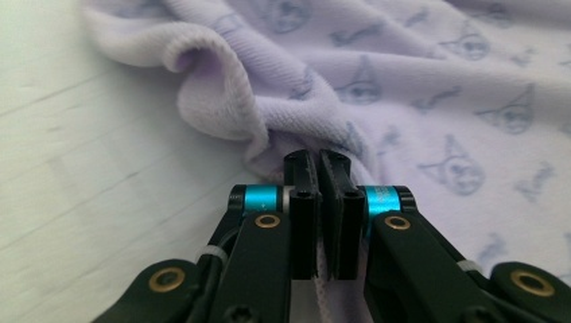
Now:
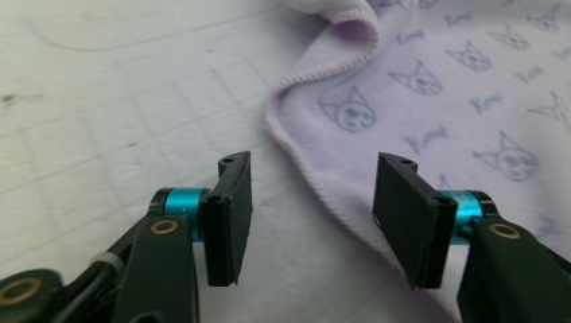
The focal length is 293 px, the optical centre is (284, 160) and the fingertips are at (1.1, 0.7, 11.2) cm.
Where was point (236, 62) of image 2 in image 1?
[91, 140]
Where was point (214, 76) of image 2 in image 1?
[56, 167]
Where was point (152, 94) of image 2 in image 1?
out of view
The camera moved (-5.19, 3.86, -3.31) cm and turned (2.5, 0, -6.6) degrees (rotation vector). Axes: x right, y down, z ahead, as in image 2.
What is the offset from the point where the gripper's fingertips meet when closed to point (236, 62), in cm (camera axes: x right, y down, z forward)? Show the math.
Match in image 1: (91, 140)
Lens distortion: small
Without the rotation = (91, 140) rotated by (-2.5, 0, 6.6) degrees = (95, 131)
Disparity in x = 95 - 236 = -141 px
Pixels from centre = 95 - 284 = -189 px
Depth = (focal length * move right - pixels from centre * move ahead) / disparity = (293 * (-5.19) - (-189) * (-3.31)) / (-141) = (-1520.67 - 625.59) / (-141) = -2146.26 / (-141) = 15.2 cm
Right of the camera = (x - centre x) * depth / focal length = (236 - 284) * 15.2 / 293 = -2.5 cm
Down from the camera = (y - centre y) * depth / focal length = (62 - 160) * 15.2 / 293 = -5.1 cm
Offset = (right, down, depth) - fingertips = (-2.5, -5.1, 15.2) - (1.1, 0.7, 11.2) = (-3.6, -5.8, 4.0) cm
Is that point where the fingertips would close? no
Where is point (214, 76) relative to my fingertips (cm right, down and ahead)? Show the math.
Match in image 1: (56, 167)
Lens distortion: small
Without the rotation = (56, 167) rotated by (-2.5, 0, 6.6) degrees = (56, 154)
Disparity in x = 56 - 214 = -158 px
Pixels from centre = 56 - 284 = -228 px
Depth = (focal length * move right - pixels from centre * move ahead) / disparity = (293 * (-5.19) - (-228) * (-3.31)) / (-158) = (-1520.67 - 754.68) / (-158) = -2275.35 / (-158) = 14.4 cm
Right of the camera = (x - centre x) * depth / focal length = (214 - 284) * 14.4 / 293 = -3.4 cm
Down from the camera = (y - centre y) * depth / focal length = (76 - 160) * 14.4 / 293 = -4.1 cm
Offset = (right, down, depth) - fingertips = (-3.4, -4.1, 14.4) - (1.1, 0.7, 11.2) = (-4.5, -4.8, 3.2) cm
Is that point where the fingertips would close? no
